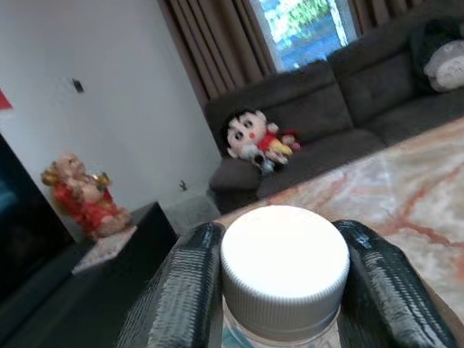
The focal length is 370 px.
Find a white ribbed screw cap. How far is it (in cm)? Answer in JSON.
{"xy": [283, 262], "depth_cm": 8.1}
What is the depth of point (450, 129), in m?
0.685
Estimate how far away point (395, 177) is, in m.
0.592
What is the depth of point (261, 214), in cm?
9.5
